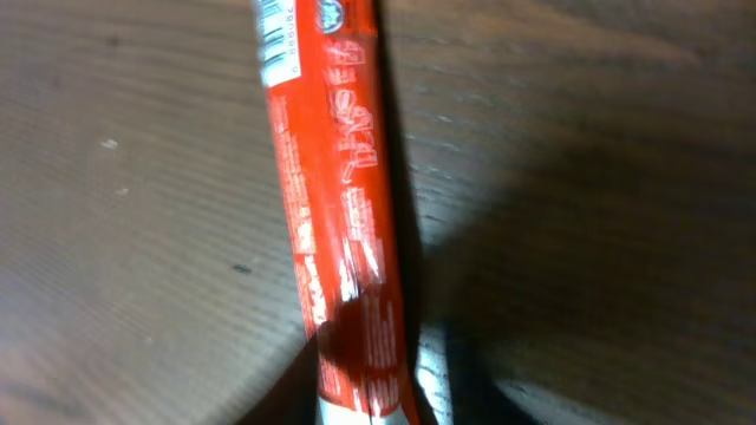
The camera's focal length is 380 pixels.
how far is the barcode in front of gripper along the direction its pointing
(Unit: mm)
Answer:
27 mm
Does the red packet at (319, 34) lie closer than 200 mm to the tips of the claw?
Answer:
Yes
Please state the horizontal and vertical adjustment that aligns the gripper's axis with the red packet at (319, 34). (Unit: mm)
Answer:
12 mm left, 71 mm up
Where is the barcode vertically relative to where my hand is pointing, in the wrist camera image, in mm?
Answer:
73 mm up
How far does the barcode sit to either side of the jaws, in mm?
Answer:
23 mm left
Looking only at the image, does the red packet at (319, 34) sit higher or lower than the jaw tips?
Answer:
Higher
